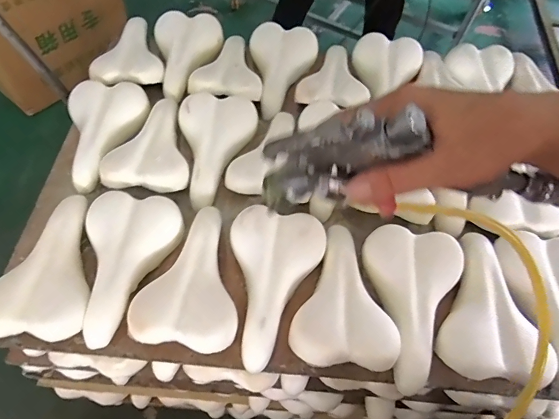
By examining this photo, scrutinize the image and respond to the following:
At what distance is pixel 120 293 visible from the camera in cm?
61.4

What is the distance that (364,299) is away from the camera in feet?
2.061

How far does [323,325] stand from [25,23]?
1.499 metres

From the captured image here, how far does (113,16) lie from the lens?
5.243 feet

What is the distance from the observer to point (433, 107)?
23.4 centimetres

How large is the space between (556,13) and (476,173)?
8.619 feet

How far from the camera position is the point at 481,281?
2.221ft

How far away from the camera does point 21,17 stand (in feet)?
4.486

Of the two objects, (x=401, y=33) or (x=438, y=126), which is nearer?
(x=438, y=126)

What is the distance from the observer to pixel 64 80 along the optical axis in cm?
163.7

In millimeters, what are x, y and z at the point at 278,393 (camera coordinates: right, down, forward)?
(-2, 313, 688)

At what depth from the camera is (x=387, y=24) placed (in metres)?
1.369

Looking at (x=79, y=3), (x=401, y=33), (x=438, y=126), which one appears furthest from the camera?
(x=401, y=33)

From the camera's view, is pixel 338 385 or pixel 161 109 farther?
pixel 161 109

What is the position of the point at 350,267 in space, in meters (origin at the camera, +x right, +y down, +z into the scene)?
(0.111, 0.092, 0.642)

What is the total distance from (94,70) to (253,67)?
0.362 m

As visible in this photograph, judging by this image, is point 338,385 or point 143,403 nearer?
point 338,385

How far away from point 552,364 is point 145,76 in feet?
2.930

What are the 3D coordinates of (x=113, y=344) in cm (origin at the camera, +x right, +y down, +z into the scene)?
(-25.7, 20.9, 60.9)

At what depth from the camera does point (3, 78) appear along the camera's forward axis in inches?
56.88

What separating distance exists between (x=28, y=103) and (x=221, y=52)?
109.4cm

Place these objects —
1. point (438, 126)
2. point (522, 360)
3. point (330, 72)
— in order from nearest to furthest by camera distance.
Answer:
point (438, 126)
point (522, 360)
point (330, 72)

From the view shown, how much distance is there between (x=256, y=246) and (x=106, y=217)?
25.9 centimetres
